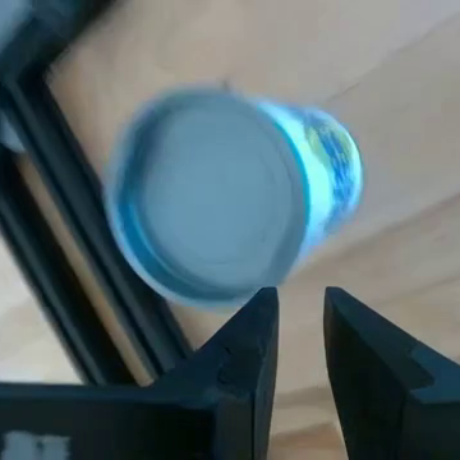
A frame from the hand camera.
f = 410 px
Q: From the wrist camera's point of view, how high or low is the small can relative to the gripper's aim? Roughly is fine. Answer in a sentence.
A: For the arm to point straight at the small can, its up/down shift in the gripper's own frame is 3 cm up.
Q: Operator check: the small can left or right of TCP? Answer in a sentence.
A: From the hand's current position, the small can is to the left.
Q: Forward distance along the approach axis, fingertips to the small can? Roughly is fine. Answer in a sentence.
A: Along the tool axis, the small can sits beyond the tool tip by 2 cm.
